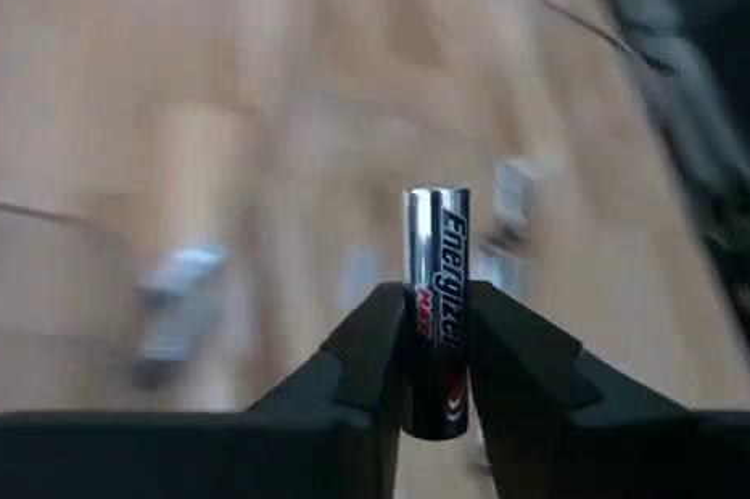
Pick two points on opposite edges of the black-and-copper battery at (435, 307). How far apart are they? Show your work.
True size ≈ 4.6 cm
Endpoints: (434, 440), (437, 187)
Size in pixels = √((437 - 434)² + (440 - 187)²) = 253 px
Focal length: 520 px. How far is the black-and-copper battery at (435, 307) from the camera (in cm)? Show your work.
Depth = focal length × true size / size in pixels = 520 × 4.6 / 253 = 9.5 cm
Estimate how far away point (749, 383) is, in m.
0.34
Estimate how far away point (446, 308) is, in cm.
9.3
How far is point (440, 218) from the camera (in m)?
0.09
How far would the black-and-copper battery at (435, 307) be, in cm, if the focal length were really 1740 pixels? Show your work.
Depth = focal length × true size / size in pixels = 1740 × 4.6 / 253 = 31.6 cm
